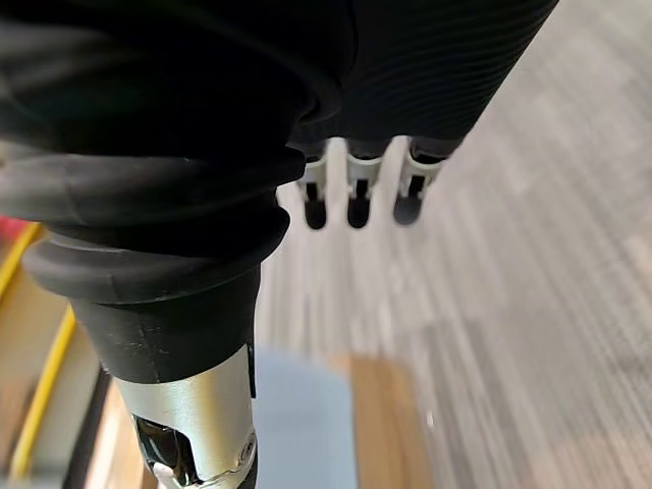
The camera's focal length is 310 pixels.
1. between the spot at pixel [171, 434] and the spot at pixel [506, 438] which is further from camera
The spot at pixel [506, 438]
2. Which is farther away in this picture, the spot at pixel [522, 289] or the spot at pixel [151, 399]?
The spot at pixel [522, 289]
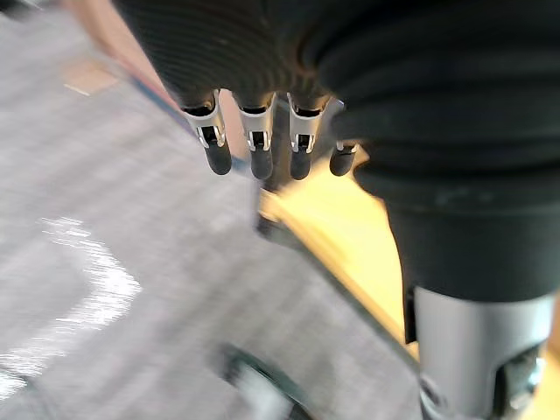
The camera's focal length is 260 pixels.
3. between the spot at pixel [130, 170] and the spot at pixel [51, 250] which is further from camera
The spot at pixel [130, 170]
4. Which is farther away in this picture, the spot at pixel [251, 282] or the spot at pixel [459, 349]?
The spot at pixel [251, 282]
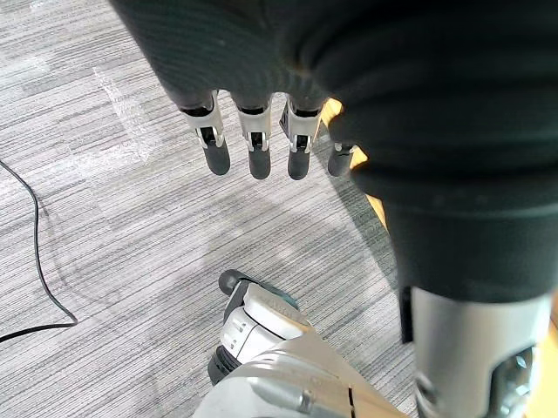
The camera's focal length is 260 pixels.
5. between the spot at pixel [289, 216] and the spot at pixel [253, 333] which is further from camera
The spot at pixel [289, 216]
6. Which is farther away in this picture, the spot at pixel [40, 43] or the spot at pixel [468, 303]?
The spot at pixel [40, 43]
